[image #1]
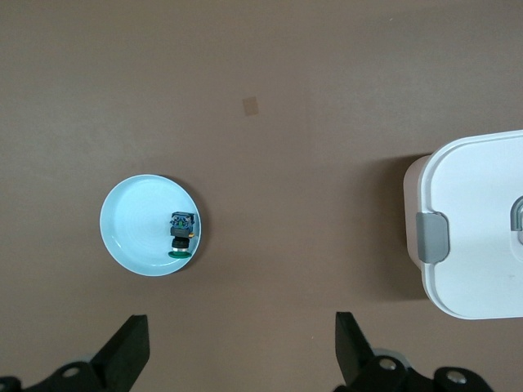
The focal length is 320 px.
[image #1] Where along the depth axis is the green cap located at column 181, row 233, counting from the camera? approx. 542 millimeters
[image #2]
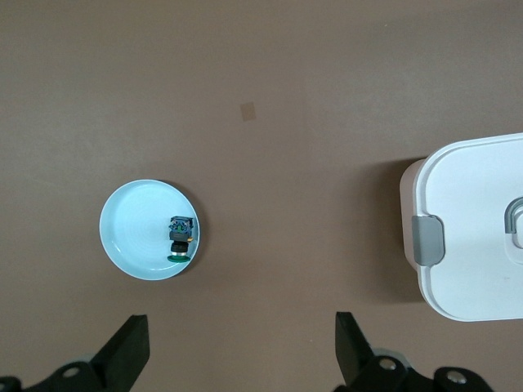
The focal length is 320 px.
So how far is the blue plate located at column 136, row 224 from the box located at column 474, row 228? approx. 534 millimeters
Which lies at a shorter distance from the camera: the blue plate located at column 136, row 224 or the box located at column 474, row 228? the box
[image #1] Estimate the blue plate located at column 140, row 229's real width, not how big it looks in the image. approx. 183 millimeters
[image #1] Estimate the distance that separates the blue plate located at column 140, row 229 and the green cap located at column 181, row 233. approx. 95 millimeters
